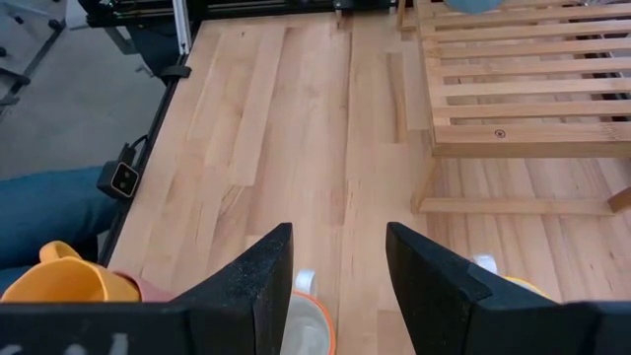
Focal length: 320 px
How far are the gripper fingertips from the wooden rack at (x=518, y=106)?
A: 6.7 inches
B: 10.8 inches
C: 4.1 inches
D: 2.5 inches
B
